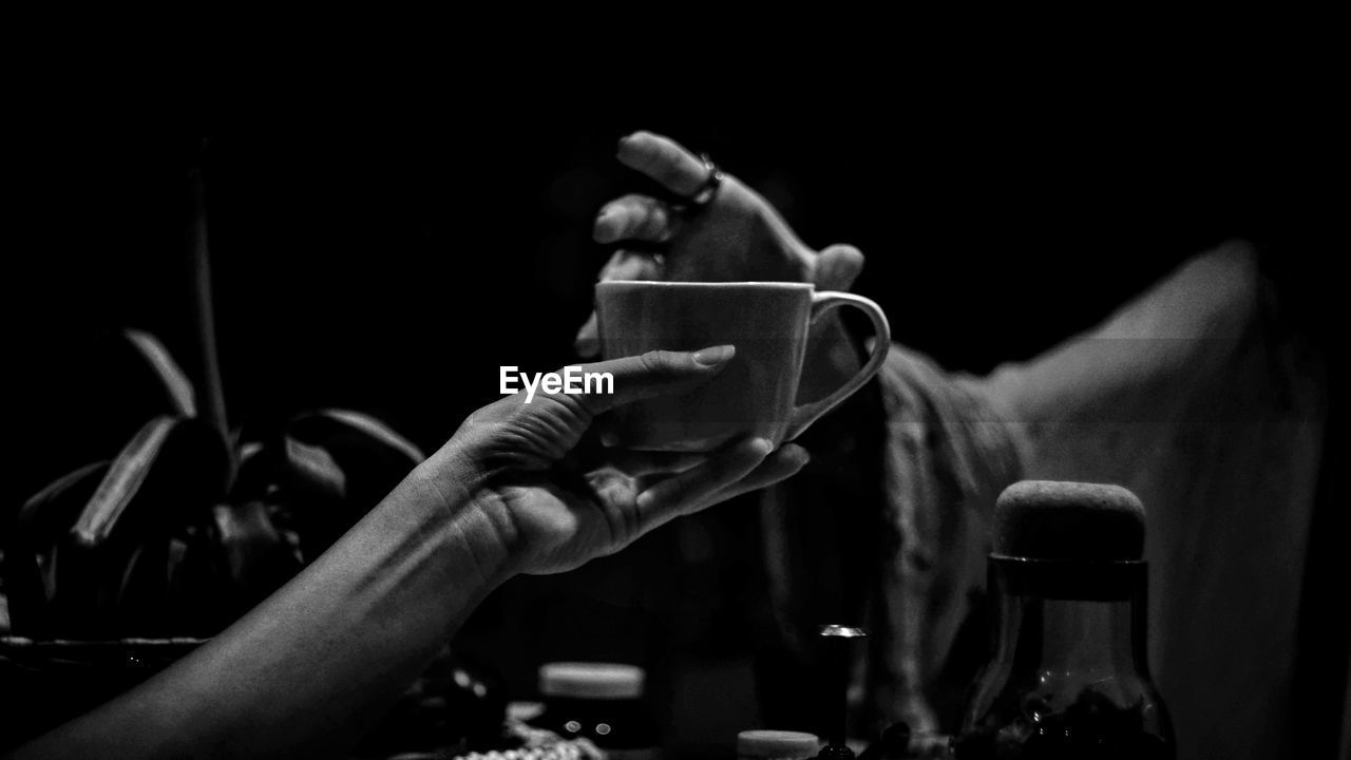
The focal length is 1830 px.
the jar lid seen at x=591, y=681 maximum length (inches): 2.0
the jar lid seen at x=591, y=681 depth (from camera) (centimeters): 90.9
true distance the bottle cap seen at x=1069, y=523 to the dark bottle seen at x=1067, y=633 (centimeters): 6.1
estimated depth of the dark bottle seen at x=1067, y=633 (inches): 28.5
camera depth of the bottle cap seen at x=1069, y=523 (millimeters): 686
